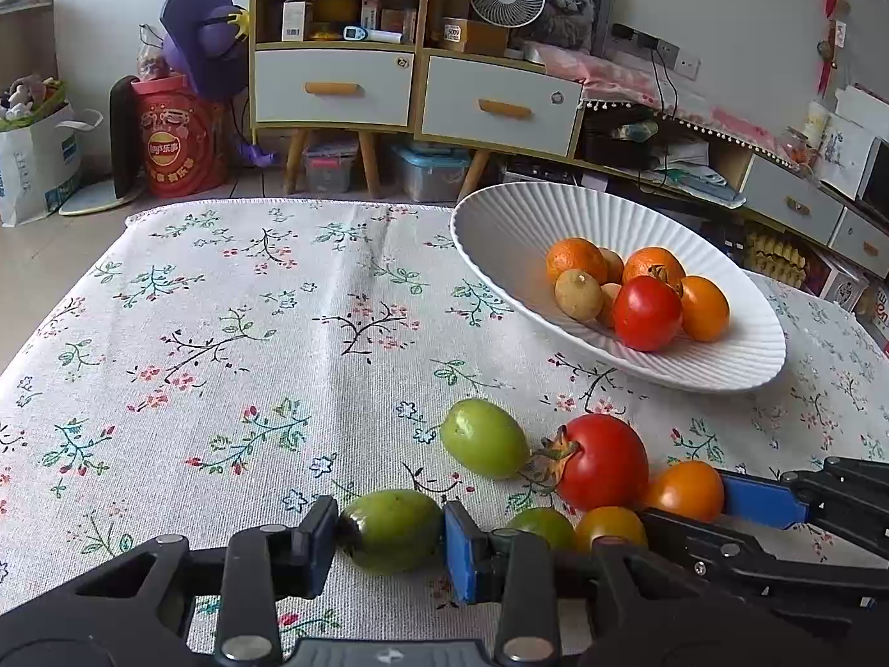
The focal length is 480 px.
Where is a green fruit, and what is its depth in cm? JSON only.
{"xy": [479, 434], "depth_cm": 16.7}
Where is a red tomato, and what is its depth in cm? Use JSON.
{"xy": [646, 307], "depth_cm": 19.7}
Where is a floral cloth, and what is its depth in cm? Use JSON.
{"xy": [248, 359], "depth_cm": 21.3}
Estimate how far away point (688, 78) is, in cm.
94.4
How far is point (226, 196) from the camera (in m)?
1.07
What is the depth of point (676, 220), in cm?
105.7
